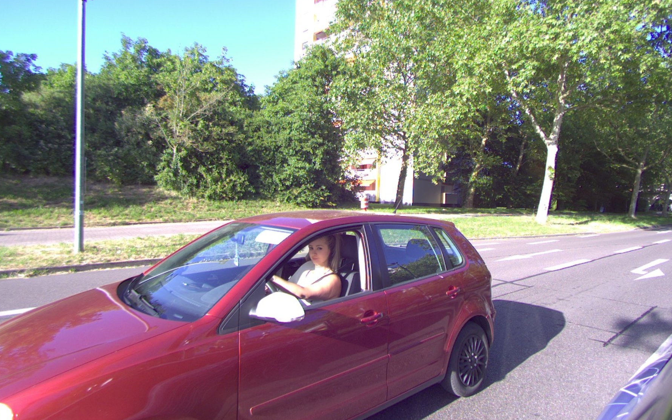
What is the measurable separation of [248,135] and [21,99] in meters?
12.0

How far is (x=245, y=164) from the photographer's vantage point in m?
25.4

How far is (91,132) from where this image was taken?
759 inches

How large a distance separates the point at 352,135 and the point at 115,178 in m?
12.4

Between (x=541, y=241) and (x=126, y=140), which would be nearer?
(x=541, y=241)

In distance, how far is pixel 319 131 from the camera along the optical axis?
2340 centimetres

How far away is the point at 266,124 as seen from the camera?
23.0 metres

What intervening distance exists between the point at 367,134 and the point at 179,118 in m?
10.3

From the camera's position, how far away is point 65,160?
17.9 m

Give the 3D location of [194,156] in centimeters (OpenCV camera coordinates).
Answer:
(-753, -274, 1971)

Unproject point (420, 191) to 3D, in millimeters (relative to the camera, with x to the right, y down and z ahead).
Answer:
(10394, -2158, 46055)

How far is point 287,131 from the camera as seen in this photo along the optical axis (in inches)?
891

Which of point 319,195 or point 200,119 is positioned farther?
point 319,195

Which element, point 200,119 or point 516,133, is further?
point 516,133

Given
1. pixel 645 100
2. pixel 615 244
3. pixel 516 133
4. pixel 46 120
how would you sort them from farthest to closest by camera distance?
pixel 516 133 → pixel 645 100 → pixel 46 120 → pixel 615 244

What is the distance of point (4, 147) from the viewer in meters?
16.6

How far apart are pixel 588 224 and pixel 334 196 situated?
16813 mm

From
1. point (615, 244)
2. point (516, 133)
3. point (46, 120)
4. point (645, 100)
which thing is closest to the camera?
point (615, 244)

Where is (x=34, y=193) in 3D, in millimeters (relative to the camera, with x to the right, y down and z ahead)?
(-13059, -697, 16000)

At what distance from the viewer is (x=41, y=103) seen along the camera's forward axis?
20090 mm

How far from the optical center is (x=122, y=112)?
20.8 meters

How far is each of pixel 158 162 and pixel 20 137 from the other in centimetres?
595

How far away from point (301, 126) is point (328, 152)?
97.6 inches
